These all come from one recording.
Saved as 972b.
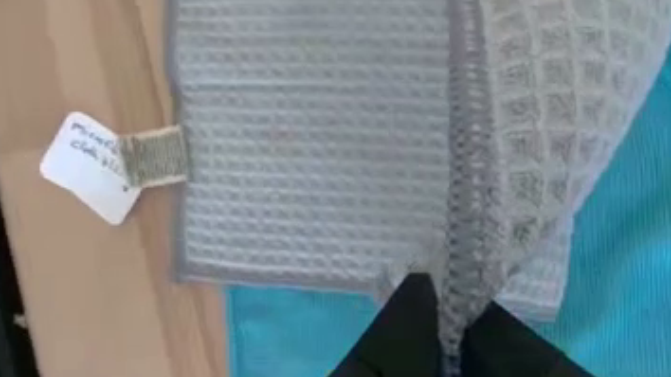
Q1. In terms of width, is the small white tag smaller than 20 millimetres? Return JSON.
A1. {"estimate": false}

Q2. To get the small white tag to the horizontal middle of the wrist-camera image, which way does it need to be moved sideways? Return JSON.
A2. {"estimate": "right"}

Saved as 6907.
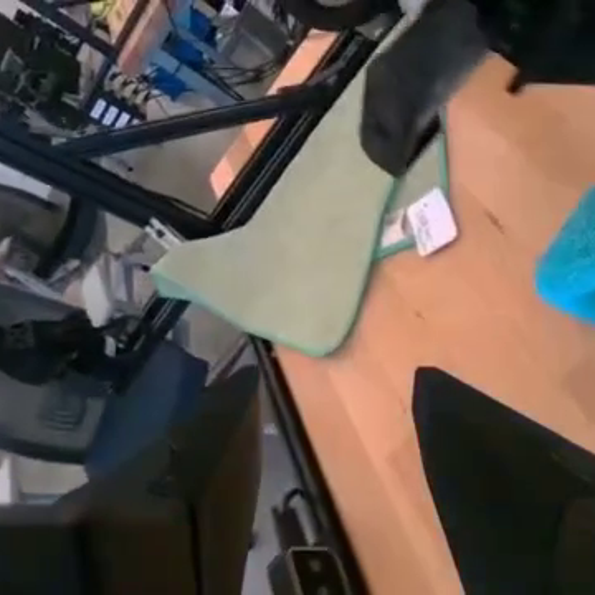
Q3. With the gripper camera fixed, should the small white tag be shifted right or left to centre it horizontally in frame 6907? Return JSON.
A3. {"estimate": "left"}

